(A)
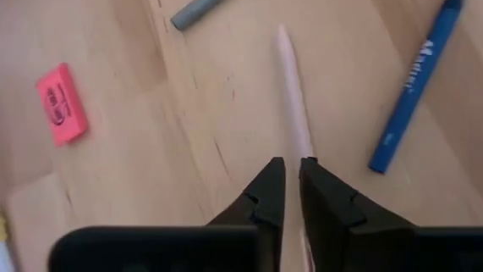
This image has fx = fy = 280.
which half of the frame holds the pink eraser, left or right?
Left.
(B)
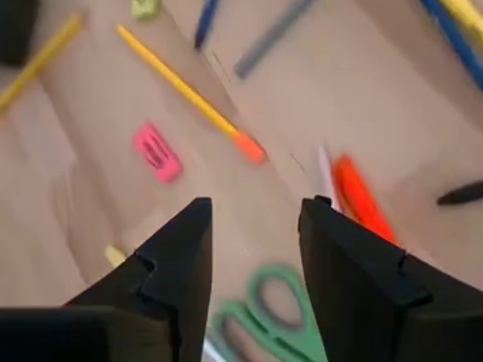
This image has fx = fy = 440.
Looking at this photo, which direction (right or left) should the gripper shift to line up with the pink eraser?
Left.
